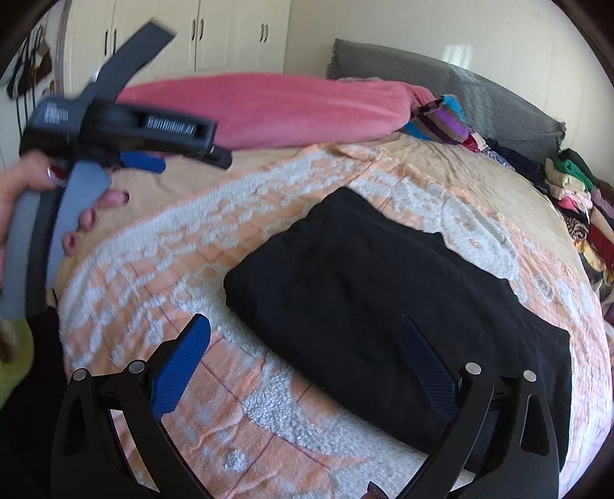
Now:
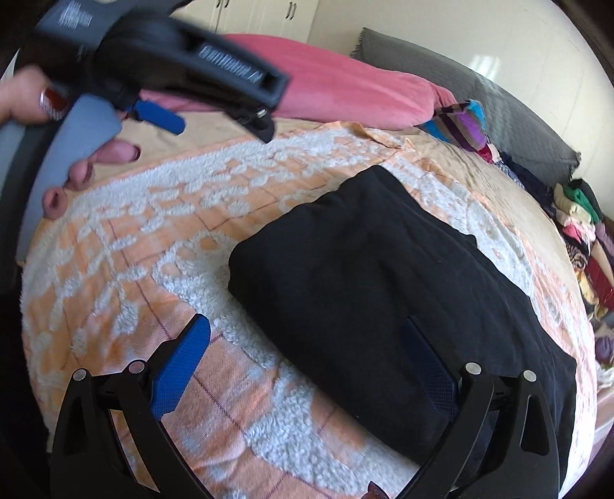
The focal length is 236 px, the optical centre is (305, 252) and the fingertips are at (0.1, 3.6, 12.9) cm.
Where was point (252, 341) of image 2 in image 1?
[246, 339]
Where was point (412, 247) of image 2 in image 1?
[369, 255]
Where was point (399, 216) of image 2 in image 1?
[360, 230]
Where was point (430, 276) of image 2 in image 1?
[384, 277]
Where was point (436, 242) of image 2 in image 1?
[394, 247]
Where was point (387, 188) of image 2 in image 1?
[350, 206]
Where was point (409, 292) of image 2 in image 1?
[362, 292]
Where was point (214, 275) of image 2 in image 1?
[216, 295]
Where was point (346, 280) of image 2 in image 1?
[309, 289]
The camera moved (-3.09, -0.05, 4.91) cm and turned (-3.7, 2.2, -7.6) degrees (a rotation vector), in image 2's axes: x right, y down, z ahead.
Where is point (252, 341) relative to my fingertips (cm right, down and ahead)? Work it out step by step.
In image 1: (246, 339)
Lens distortion: small
With the camera's turn undone = (246, 339) rotated by (3.7, -2.2, 7.6) degrees = (228, 314)
Parallax in y = 314 − 341 = -27 px
Pixels from centre = 314 − 252 = 62 px
Depth = (focal length × move down − pixels from centre × move ahead) ÷ parallax = (236 × (-0.05) − 62 × 4.91) ÷ (-27) = (-11.8 − 304.42) ÷ (-27) = -316.22 ÷ (-27) = 11.7 cm
Right of the camera ≈ -2.8 cm
Down from the camera ≈ 4.7 cm
Offset = (right, down, depth) − fingertips = (-2.8, 4.7, 11.7) − (0.1, 3.6, 12.9) = (-2.9, 1.1, -1.2) cm
Would the fingertips close on that exact spot? maybe
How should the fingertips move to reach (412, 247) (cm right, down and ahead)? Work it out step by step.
In image 1: (369, 255)
Lens distortion: too large to triangulate
Estimated depth ≈ 16.6 cm
Right of the camera ≈ 8.1 cm
Down from the camera ≈ -0.4 cm
Offset = (right, down, depth) − fingertips = (8.1, -0.4, 16.6) − (0.1, 3.6, 12.9) = (8.0, -4.0, 3.7) cm
Would the fingertips close on that exact spot? no
